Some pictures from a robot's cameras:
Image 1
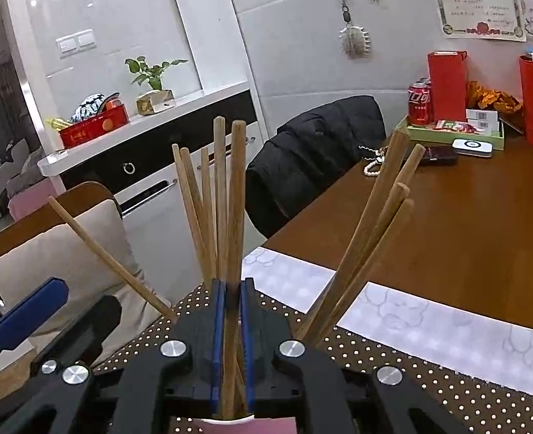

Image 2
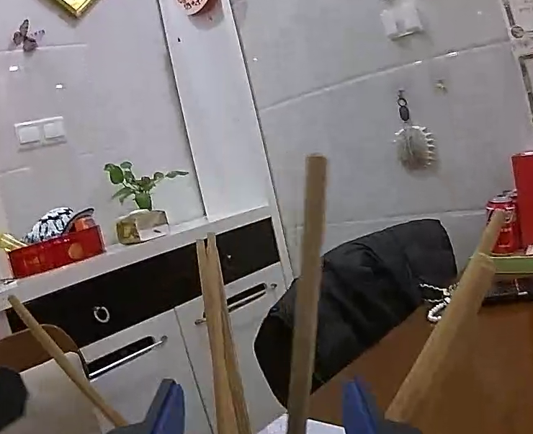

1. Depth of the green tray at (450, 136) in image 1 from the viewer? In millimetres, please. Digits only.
650
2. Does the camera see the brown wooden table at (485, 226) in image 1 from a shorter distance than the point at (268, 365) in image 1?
No
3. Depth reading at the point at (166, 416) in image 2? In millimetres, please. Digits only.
102
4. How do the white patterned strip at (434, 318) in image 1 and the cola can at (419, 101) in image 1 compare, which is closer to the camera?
white patterned strip
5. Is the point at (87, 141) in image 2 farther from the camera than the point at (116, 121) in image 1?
Yes
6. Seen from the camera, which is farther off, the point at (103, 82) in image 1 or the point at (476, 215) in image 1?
point at (103, 82) in image 1
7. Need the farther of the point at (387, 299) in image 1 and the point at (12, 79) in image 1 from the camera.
point at (12, 79) in image 1
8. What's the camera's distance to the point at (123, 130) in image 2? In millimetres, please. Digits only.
1482
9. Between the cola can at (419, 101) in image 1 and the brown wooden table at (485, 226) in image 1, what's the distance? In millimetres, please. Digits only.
496
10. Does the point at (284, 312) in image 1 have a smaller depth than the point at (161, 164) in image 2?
Yes
